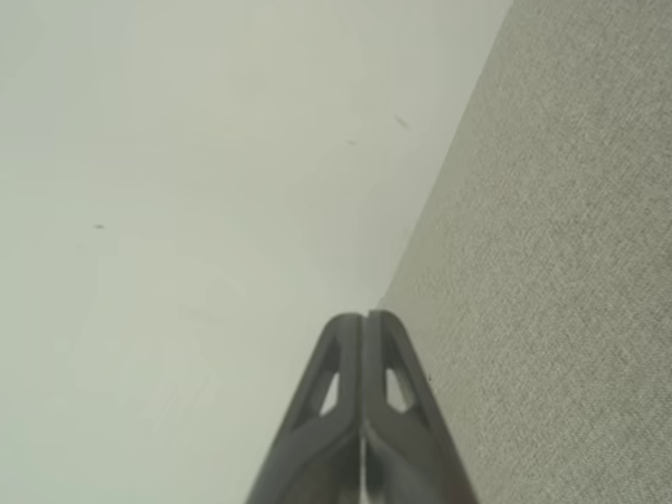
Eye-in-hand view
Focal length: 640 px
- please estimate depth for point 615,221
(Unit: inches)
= 9
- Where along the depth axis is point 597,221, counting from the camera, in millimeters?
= 245
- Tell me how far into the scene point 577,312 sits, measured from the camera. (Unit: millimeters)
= 243
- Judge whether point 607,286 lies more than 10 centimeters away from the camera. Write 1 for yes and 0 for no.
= 1
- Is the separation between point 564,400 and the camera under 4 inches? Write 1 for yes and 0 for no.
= 0
